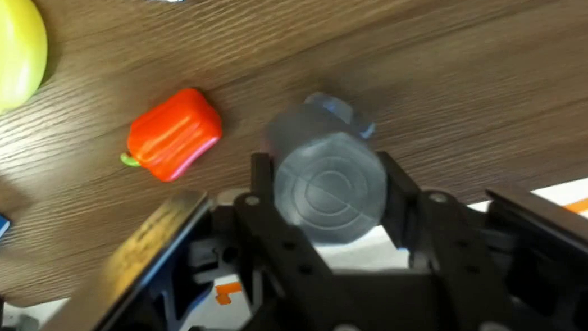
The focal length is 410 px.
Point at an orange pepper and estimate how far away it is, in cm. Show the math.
Location: (175, 134)
Edges: (137, 166), (208, 102)
Span in the image = √((208 - 137)² + (166 - 102)²) = 96 px
Real span ≈ 6.1 cm
Depth = focal length × real span / span in the image = 410 × 6.1 / 96 = 26.1 cm
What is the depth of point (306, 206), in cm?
15.4
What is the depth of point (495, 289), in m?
0.081
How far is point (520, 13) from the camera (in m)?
0.241
